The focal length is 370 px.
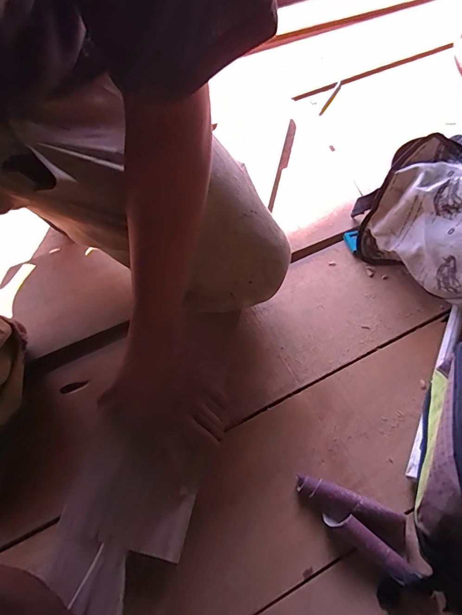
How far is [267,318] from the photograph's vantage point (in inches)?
22.67

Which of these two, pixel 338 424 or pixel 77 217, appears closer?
pixel 77 217

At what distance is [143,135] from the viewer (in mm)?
336

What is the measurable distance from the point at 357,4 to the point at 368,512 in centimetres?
144.2

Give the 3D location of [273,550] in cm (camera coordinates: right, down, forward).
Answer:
(5.0, 28.6, 43.4)

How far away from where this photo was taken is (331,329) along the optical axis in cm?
57.1

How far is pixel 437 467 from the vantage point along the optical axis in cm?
32.9

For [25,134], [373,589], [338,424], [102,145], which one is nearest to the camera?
[25,134]

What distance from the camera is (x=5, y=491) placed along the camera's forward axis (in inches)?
17.62

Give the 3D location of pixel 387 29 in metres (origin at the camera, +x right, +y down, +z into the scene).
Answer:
(0.419, -0.748, 0.994)

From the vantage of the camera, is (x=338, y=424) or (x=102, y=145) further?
(x=338, y=424)

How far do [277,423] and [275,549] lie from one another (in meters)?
0.144

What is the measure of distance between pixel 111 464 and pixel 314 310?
362 mm

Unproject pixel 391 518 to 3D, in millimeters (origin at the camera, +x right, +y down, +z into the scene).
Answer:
(187, 247, 432)

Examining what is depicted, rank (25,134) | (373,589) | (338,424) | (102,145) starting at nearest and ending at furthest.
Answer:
1. (25,134)
2. (102,145)
3. (373,589)
4. (338,424)

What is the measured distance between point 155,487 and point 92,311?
290mm

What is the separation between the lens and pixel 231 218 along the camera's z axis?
428 mm

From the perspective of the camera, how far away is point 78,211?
38.2 cm

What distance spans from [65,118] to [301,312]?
0.401 meters

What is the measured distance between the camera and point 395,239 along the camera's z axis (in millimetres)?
574

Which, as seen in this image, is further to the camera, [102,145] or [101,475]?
[101,475]

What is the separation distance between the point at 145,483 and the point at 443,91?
1086 mm

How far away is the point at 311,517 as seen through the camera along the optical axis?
44.9 centimetres
